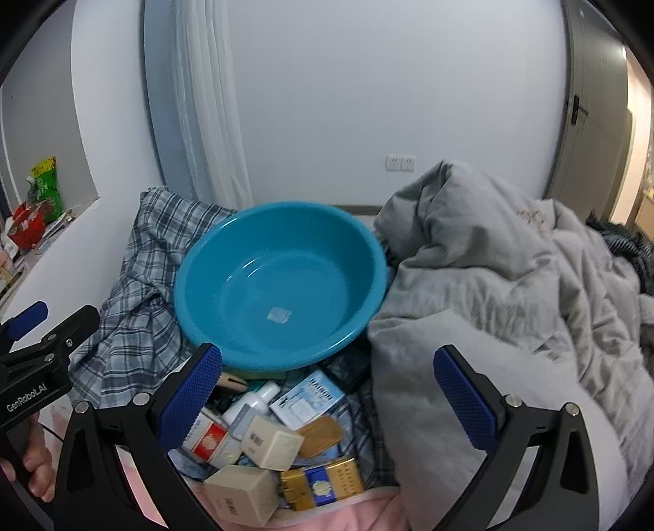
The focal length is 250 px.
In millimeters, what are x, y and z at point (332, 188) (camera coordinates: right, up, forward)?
(43, 495, 1411)

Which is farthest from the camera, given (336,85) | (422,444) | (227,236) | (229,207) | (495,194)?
(336,85)

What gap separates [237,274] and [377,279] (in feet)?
0.920

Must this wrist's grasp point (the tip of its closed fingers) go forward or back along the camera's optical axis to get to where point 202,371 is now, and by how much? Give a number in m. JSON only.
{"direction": "back", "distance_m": 0.040}

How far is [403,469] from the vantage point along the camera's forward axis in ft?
0.563

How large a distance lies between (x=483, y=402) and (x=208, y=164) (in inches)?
36.65

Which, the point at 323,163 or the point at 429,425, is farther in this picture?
the point at 323,163

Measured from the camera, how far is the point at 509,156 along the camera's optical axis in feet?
3.729

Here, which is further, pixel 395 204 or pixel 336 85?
pixel 336 85

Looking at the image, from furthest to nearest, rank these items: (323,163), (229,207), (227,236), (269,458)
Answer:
(323,163), (229,207), (227,236), (269,458)

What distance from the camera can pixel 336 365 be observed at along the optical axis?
1.171 ft

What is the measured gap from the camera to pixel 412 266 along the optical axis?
354 millimetres

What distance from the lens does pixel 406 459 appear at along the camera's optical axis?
6.65 inches

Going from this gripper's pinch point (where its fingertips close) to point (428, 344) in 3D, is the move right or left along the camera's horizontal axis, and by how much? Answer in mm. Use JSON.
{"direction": "right", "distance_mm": 96}

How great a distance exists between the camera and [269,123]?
1.144 m

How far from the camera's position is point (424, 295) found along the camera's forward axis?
0.289 metres

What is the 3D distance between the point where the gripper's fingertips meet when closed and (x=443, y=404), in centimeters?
12.8

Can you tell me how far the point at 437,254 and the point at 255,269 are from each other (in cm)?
34.9

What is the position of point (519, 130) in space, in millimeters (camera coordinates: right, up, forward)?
(1184, 872, 997)

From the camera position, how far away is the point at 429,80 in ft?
3.024

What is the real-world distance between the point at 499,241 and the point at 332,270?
310 millimetres

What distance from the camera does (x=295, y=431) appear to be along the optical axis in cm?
27.0

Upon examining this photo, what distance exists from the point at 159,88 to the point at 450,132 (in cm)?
137.9

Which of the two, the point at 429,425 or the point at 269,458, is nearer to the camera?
the point at 429,425

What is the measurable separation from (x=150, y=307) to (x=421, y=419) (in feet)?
1.501

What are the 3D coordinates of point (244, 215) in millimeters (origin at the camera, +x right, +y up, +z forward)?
(-162, 114, 475)

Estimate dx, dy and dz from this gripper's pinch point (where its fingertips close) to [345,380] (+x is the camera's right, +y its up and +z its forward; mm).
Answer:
(27, -118, 206)
